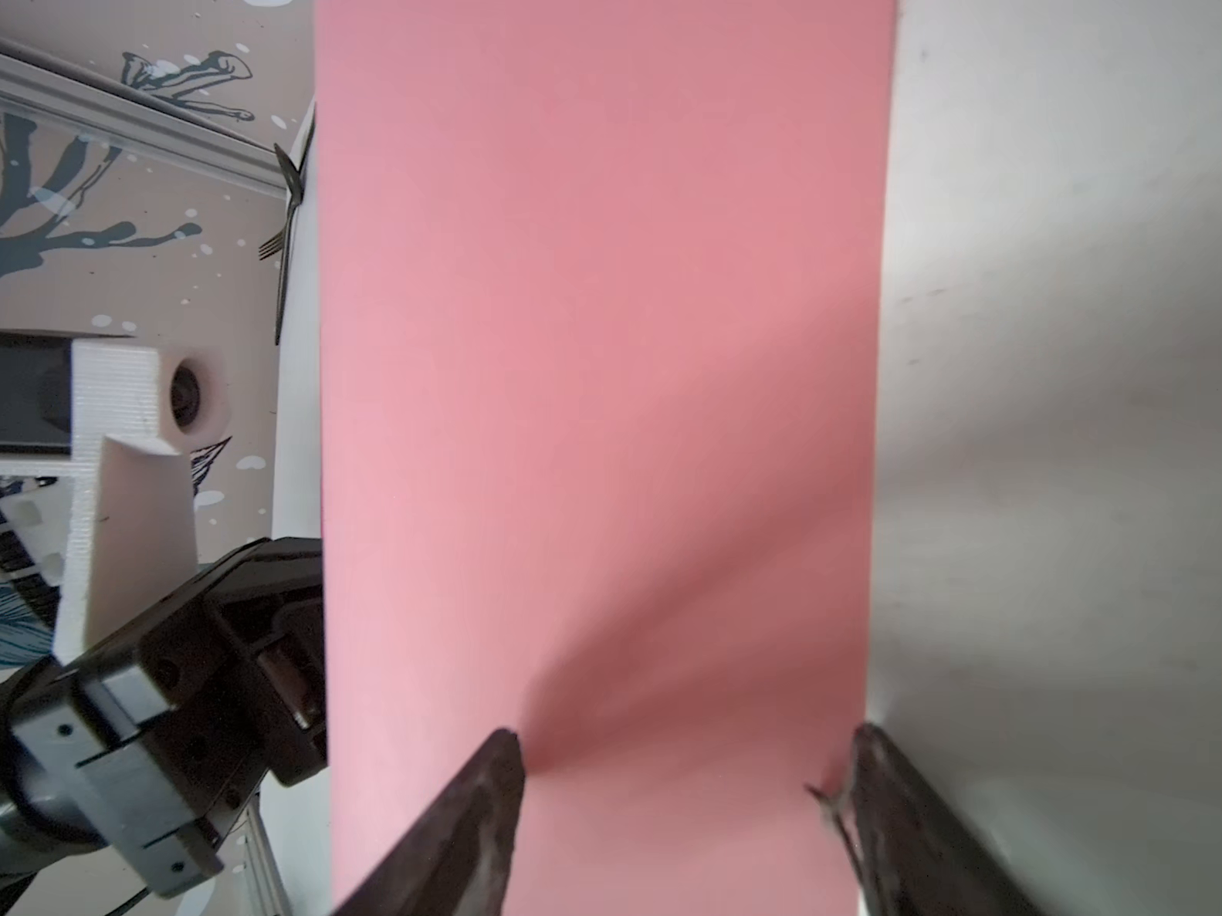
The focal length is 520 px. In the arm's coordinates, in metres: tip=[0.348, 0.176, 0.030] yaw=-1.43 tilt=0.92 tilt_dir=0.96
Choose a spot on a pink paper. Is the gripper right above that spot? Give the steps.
Pink paper: pixel (603, 175)
Going straight down, the gripper lands at: (722, 751)
Gap right in the picture ~ -0.004 m
Gap up in the picture ~ 0.096 m
Picture right, in the arm's axes = (cos(yaw), sin(yaw)) = (cos(-1.43), sin(-1.43)) = (0.140, -0.990)
Picture up, in the arm's axes = (-sin(yaw), cos(yaw)) = (0.990, 0.140)
Move = gap right * picture right + gap up * picture up = -0.004 * (0.140, -0.990) + 0.096 * (0.990, 0.140) = (0.094, 0.017) m
New position = tip + move = (0.348, 0.176) + (0.094, 0.017) = (0.442, 0.193) m
Length of the move = sqrt(0.094**2 + 0.017**2) = 0.096 m
Lined up (within 0.02 m)? 0.096 >= 0.02, so no
